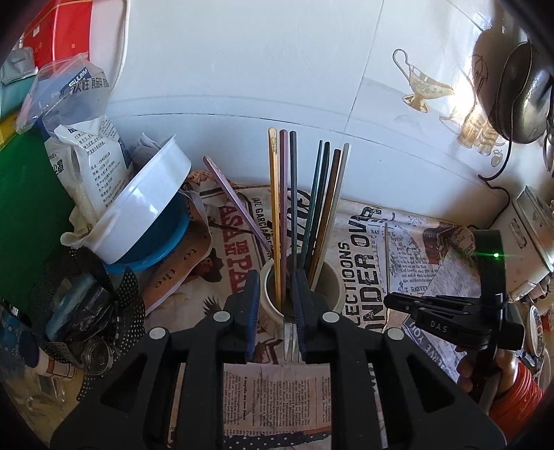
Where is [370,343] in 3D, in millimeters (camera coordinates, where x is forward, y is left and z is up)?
(63, -34, -44)

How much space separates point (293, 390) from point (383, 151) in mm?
374

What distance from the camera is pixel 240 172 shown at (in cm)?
34.7

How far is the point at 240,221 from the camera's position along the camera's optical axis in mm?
365

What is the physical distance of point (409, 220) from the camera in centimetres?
37.1

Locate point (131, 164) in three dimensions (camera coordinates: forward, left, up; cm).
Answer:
(24.5, 21.0, 8.4)

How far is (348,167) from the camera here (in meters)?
0.333

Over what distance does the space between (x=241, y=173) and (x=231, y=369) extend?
0.296m

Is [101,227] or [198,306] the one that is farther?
[198,306]

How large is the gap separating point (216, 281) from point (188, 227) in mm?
91

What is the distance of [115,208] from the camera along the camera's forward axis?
0.500 ft

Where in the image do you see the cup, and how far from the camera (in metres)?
(332,280), 0.221 metres

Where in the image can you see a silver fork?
(289, 338)

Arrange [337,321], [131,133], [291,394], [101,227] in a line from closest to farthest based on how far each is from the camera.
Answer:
[337,321] → [101,227] → [291,394] → [131,133]

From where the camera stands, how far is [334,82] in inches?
9.08

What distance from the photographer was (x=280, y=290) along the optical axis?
200mm

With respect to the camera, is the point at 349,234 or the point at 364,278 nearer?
the point at 364,278

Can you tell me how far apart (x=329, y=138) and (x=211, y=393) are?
0.323 meters

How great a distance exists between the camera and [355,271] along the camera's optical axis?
336 millimetres
